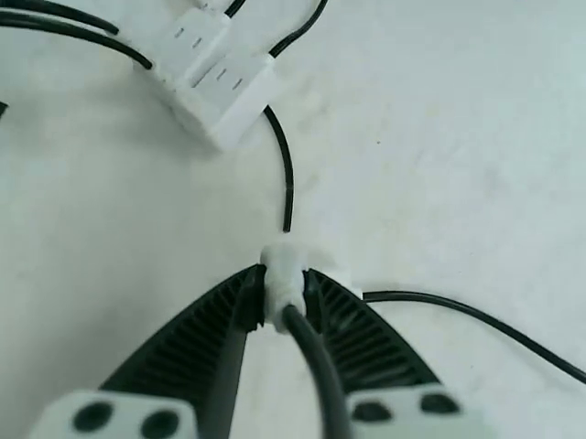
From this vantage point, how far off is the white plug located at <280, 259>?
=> Close to 5.2 in.
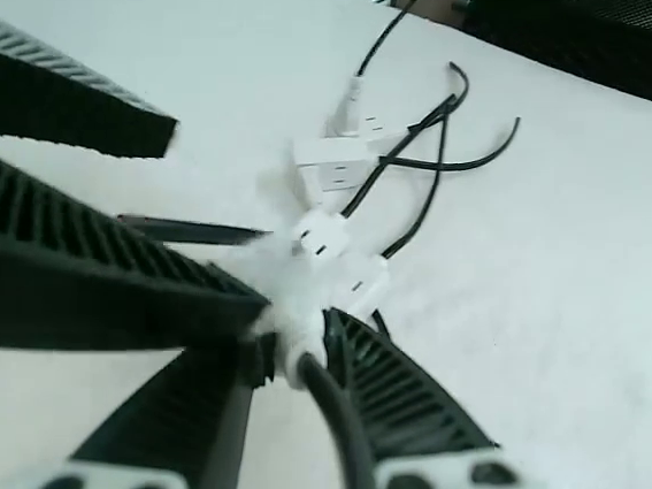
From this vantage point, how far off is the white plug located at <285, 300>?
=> Close to 4.9 in.
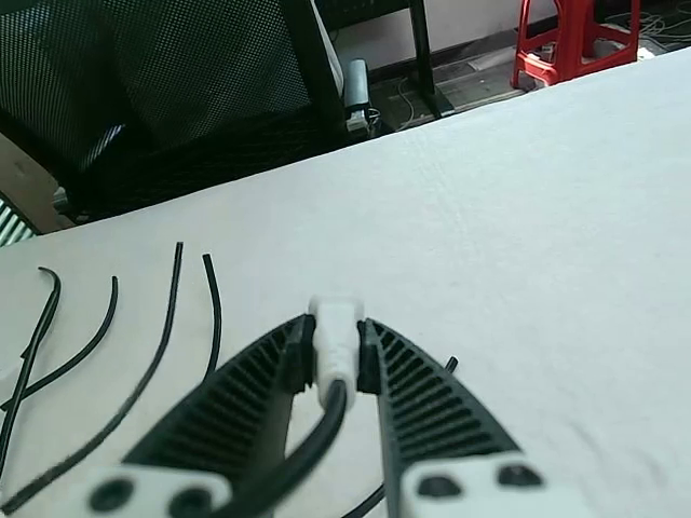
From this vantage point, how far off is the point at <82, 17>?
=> Close to 24.1 in.
